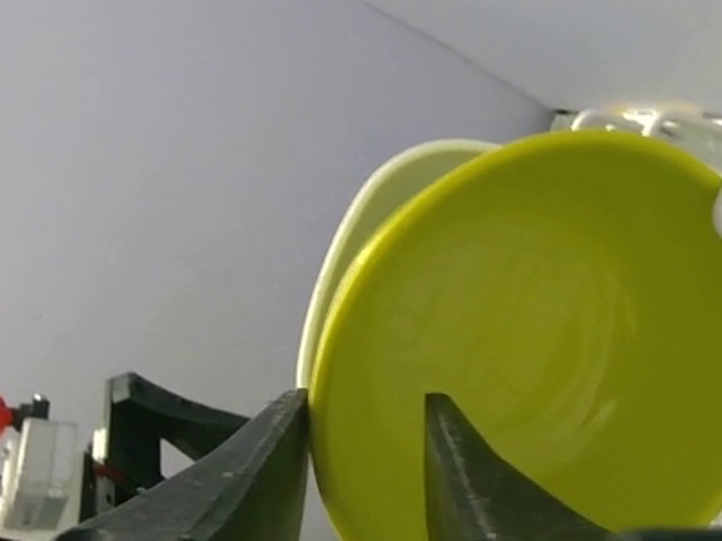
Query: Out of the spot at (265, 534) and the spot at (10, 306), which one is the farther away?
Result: The spot at (10, 306).
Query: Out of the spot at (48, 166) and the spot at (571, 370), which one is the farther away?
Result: The spot at (48, 166).
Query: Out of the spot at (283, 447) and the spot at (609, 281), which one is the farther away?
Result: The spot at (609, 281).
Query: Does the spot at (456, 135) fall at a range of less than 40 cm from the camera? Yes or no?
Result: No.
